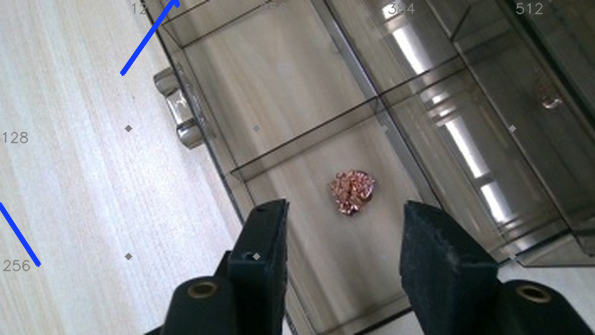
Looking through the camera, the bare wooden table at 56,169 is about 6.5 inches away.
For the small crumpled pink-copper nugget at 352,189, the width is 0.6 inches.
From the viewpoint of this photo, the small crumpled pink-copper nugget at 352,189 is 5.9 inches away.
